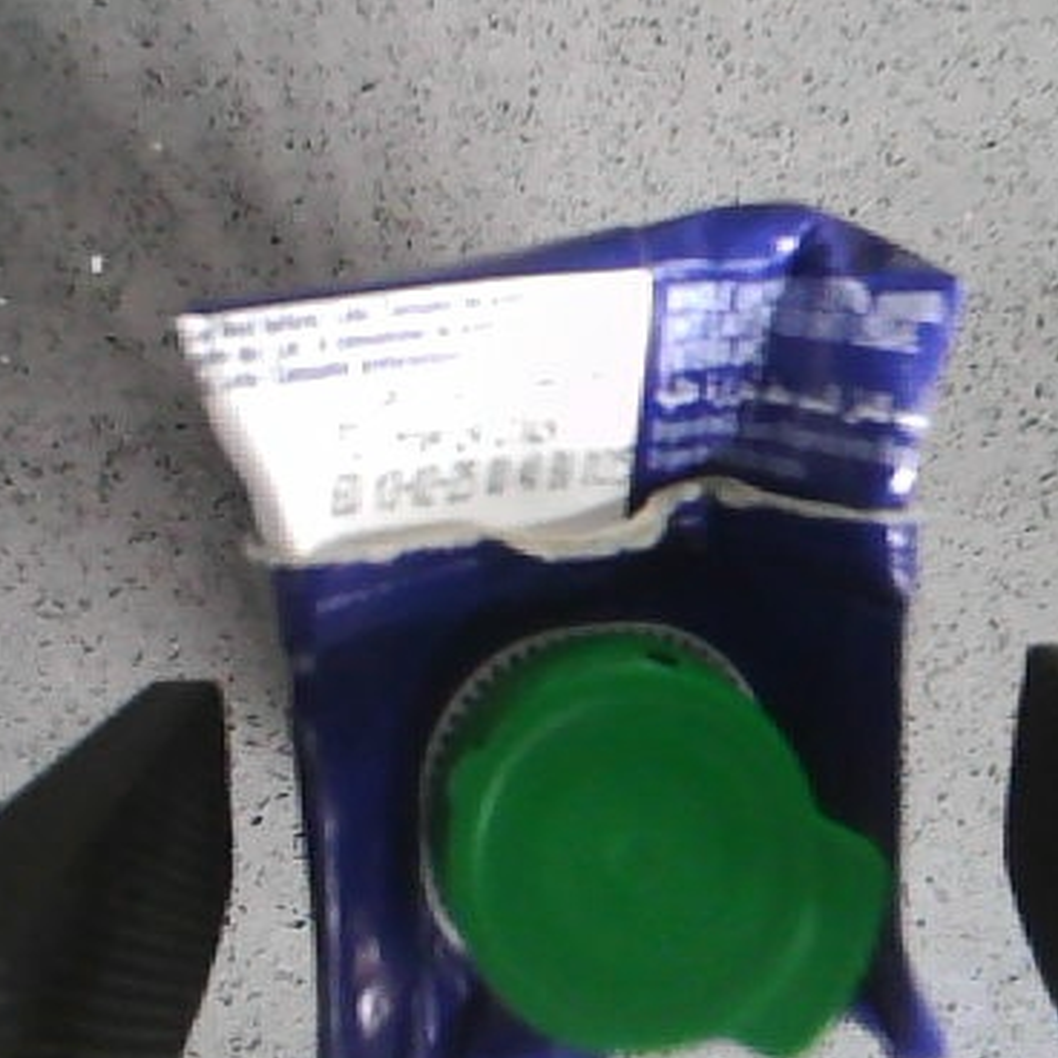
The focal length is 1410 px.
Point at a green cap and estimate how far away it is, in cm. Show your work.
Location: (648, 852)
Opposite edges: (482, 669), (794, 1056)
Span in the image = sqrt((794 - 482)**2 + (1056 - 669)**2) = 497 px
Actual span ~ 4.0 cm
Distance = focal length * actual span / span in the image = 1410 * 4.0 / 497 = 11.3 cm
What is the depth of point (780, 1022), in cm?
11.1
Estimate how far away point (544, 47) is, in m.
0.343
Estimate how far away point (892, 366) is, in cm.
11.6
